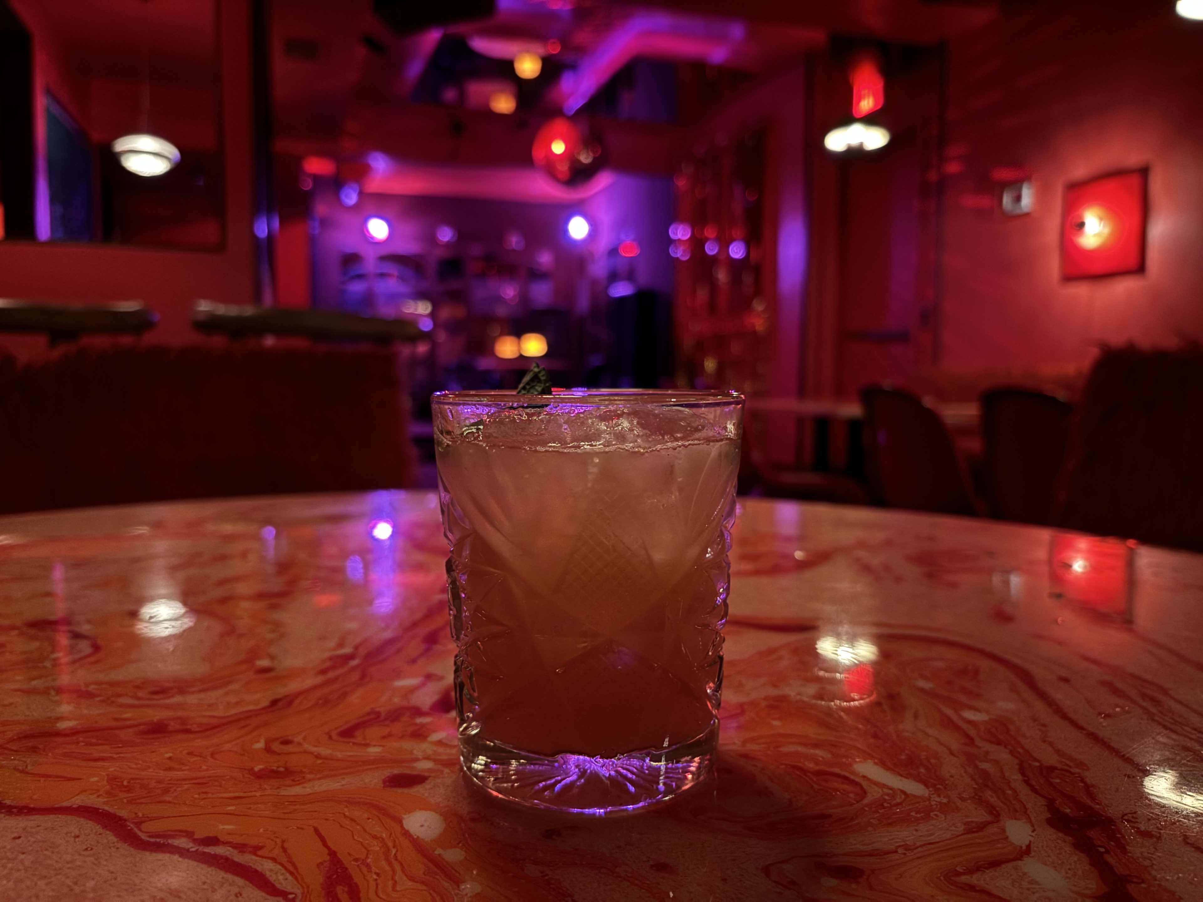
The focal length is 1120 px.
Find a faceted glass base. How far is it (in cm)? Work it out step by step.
Position in the image: (590, 776)
Edges: (469, 776), (710, 771)
Apparent size = √((710 - 469)² + (776 - 771)²) = 241 px
Physical size ≈ 6.2 cm
Depth = focal length · physical size / apparent size = 1120 · 6.2 / 241 = 28.8 cm
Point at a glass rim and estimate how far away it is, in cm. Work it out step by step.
Position in the image: (594, 398)
Edges: (431, 398), (744, 398)
Apparent size = 744 - 431 = 313 px
Physical size ≈ 8.3 cm
Depth = focal length · physical size / apparent size = 1120 · 8.3 / 313 = 29.7 cm
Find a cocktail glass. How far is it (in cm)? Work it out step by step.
Position in the image: (587, 588)
Edges: (584, 390), (587, 812)
Apparent size = √((587 - 584)² + (812 - 390)²) = 422 px
Physical size ≈ 11.2 cm
Depth = focal length · physical size / apparent size = 1120 · 11.2 / 422 = 29.7 cm
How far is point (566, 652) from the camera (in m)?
0.29
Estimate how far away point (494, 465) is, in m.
0.30
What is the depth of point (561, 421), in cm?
29.4
